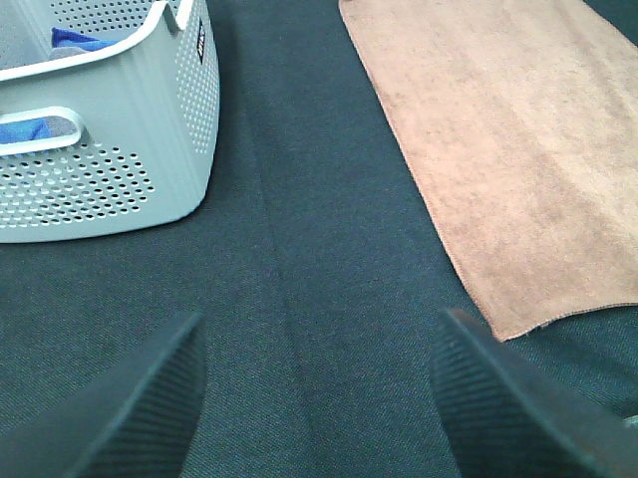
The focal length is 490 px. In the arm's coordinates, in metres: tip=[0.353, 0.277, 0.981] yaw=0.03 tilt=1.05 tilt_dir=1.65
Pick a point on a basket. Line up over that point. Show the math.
Basket: at (138, 100)
Where the gripper would land: below the picture
Gap right in the picture ≈ -0.140 m
Gap up in the picture ≈ 0.250 m
Picture right, in the arm's axes = (cos(yaw), sin(yaw)) = (cos(0.03), sin(0.03)) = (1.000, 0.030)
Picture up, in the arm's axes = (-sin(yaw), cos(yaw)) = (-0.030, 1.000)
Move = gap right · picture right + gap up · picture up = -0.140 · (1.000, 0.030) + 0.250 · (-0.030, 1.000) = (-0.148, 0.246) m
Target = tip + move = (0.353, 0.277) + (-0.148, 0.246) = (0.205, 0.523) m
Length of the move = √((-0.148)² + 0.246²) = 0.287 m
Lined up to begin with (within 0.02 m)? 0.287 ≥ 0.02, so no
